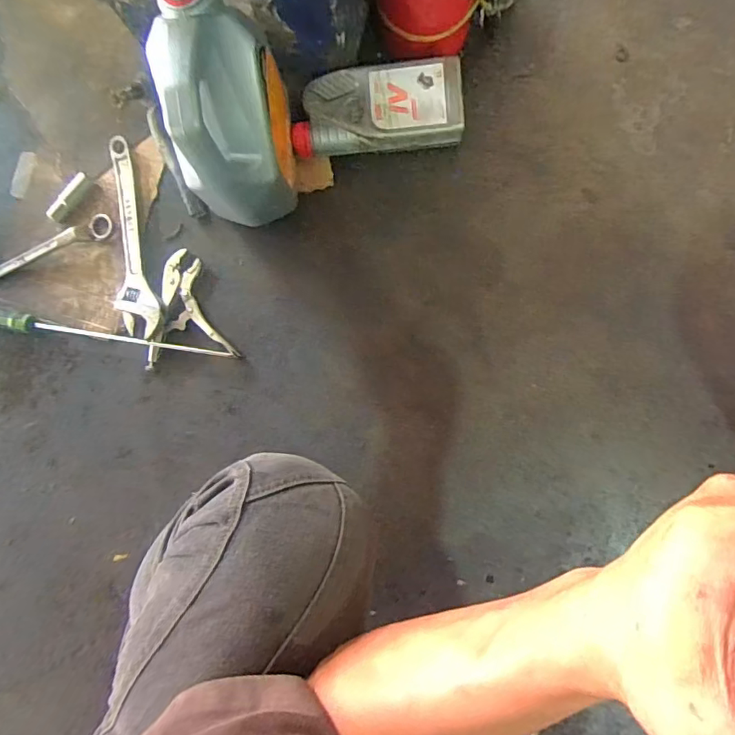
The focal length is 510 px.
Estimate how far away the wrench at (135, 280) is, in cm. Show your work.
Edge pixels: (109, 141), (148, 339)
True size parallel to the image plane ≈ 28.7 cm
Size in pixels = sqrt((148 - 109)^2 + (339 - 141)^2) = 202 px
Depth = focal length * true size / size in pixels = 510 * 28.7 / 202 = 72.5 cm
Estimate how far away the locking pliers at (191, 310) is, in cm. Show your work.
Edge pixels: (186, 249), (147, 370)
True size parallel to the image plane ≈ 18.0 cm
Size in pixels = sqrt((186 - 147)^2 + (370 - 249)^2) = 127 px
Depth = focal length * true size / size in pixels = 510 * 18.0 / 127 = 72.3 cm
